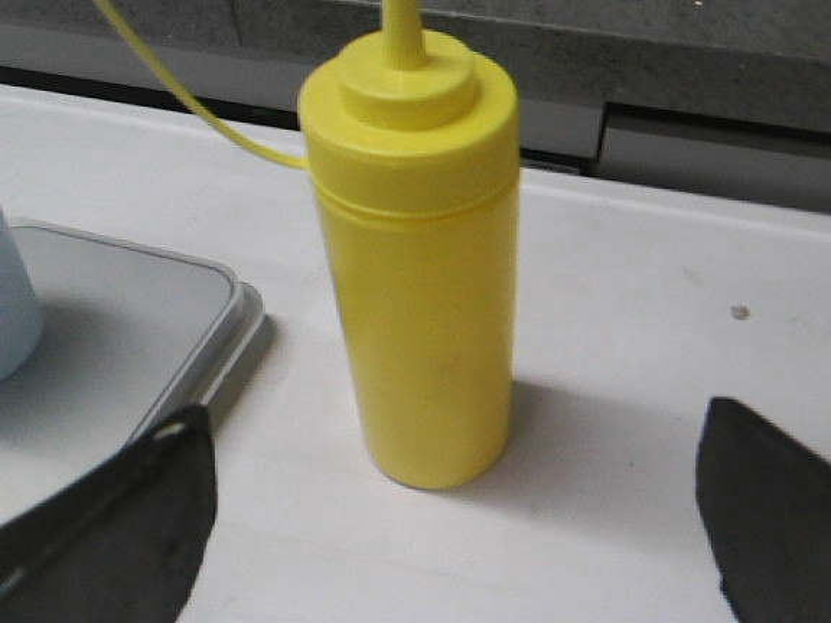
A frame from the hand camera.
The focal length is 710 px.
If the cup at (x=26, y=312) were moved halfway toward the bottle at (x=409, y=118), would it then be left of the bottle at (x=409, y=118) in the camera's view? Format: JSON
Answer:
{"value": "yes"}
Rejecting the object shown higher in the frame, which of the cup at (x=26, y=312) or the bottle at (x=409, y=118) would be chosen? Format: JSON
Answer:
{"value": "the cup"}
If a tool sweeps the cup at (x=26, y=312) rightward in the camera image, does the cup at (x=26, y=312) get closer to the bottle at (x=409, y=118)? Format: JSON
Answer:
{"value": "yes"}
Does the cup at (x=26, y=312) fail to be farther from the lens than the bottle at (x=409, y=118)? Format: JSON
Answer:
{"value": "no"}
